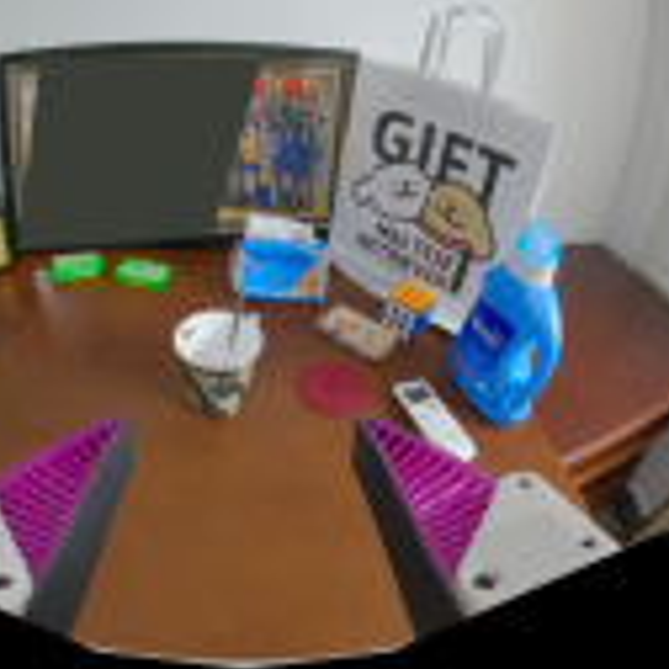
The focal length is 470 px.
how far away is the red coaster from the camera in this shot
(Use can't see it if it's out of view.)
Close to 58.0 centimetres.
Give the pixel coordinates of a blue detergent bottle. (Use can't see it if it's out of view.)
x=512, y=331
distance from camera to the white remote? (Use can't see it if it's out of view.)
The white remote sits about 54.9 centimetres away.
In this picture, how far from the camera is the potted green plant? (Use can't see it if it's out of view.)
can't see it
